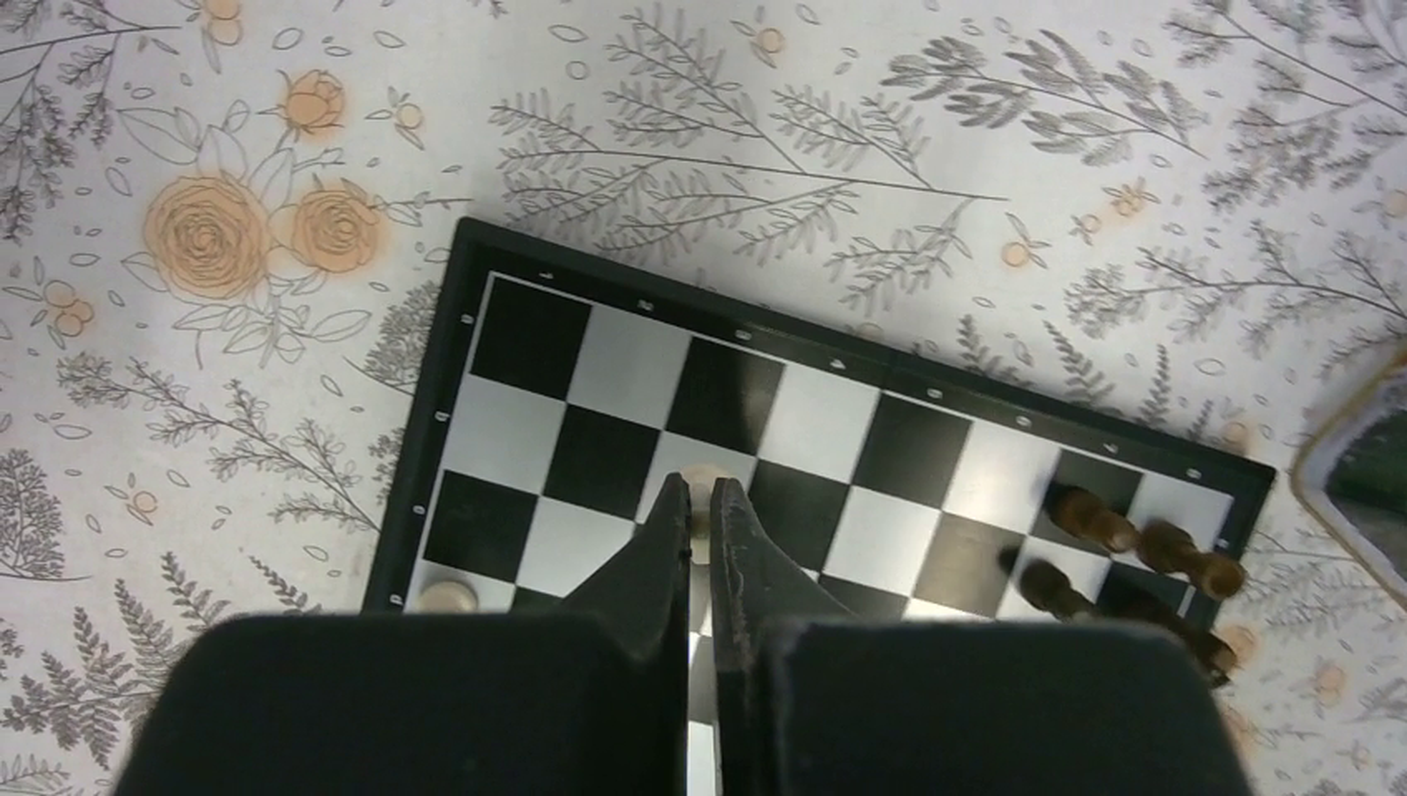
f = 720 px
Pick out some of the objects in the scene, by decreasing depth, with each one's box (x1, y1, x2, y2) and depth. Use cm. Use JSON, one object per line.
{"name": "brown chess piece", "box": [1049, 488, 1138, 552], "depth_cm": 23.5}
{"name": "brown chess piece", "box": [1137, 521, 1246, 600], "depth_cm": 23.5}
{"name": "black and white chessboard", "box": [365, 222, 1273, 627], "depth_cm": 22.5}

